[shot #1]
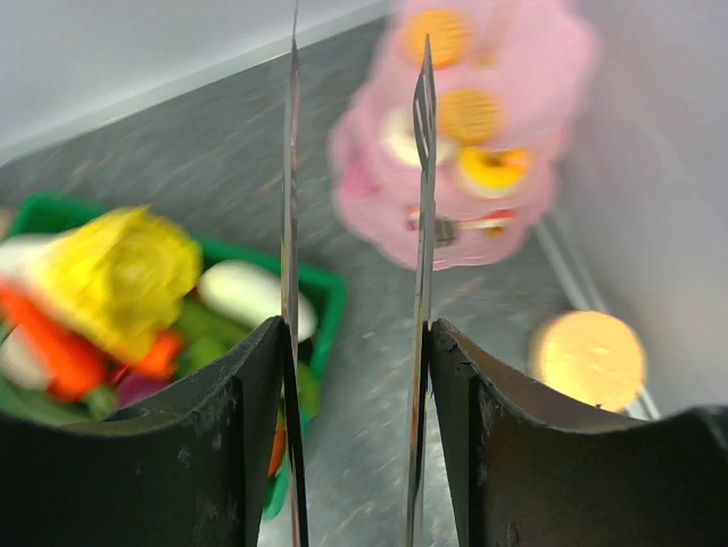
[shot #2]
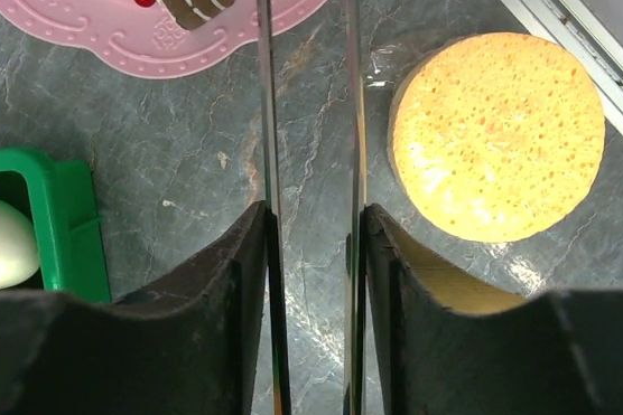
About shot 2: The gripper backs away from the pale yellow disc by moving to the left.
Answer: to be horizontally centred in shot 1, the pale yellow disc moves left.
